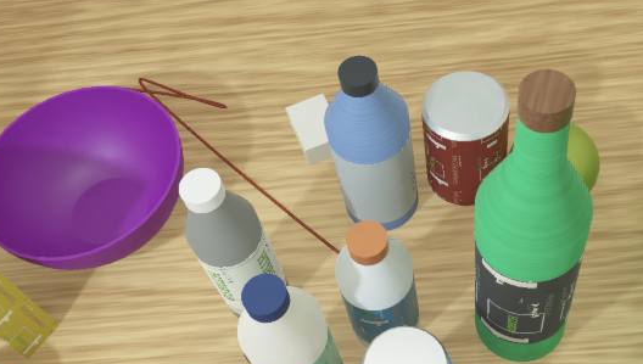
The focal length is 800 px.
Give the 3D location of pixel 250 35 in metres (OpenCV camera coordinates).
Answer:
(-0.078, -0.161, 0.895)

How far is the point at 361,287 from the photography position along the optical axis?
580 millimetres

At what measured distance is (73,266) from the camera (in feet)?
2.268

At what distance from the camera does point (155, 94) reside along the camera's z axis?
2.852 ft

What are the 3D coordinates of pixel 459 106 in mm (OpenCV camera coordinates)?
(115, -63, 657)

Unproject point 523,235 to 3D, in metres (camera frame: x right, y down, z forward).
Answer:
(0.124, 0.033, 0.482)

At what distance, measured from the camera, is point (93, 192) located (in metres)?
0.805

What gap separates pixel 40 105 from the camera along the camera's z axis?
0.779 metres

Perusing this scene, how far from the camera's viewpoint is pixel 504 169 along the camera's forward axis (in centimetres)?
47.7

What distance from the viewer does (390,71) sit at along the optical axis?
83.5 cm

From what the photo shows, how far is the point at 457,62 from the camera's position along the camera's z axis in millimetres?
827

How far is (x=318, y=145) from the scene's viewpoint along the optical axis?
76.4 centimetres
